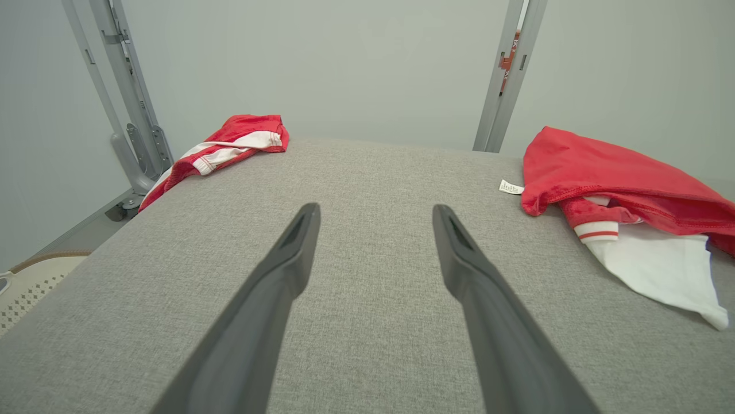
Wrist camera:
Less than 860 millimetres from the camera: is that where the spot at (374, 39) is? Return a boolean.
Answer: true
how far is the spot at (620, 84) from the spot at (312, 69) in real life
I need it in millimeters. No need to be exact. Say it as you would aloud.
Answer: seven hundred sixty-two millimetres
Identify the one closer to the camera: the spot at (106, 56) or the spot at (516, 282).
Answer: the spot at (516, 282)
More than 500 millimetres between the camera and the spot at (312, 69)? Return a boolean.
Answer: true
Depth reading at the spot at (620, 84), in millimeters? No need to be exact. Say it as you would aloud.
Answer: six hundred fifty-two millimetres
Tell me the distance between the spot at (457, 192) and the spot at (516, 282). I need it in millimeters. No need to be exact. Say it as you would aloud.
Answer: one hundred thirty-five millimetres
